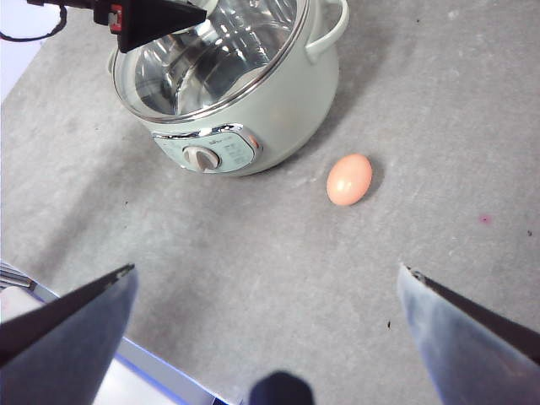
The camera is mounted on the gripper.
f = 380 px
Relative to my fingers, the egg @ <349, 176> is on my right.
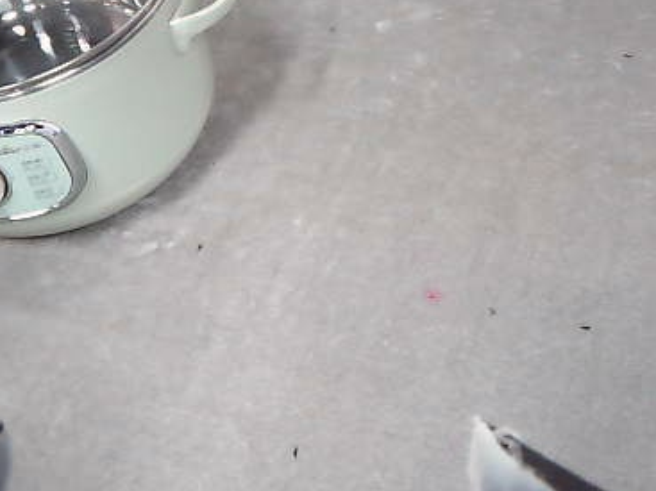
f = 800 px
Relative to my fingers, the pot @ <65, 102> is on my left.
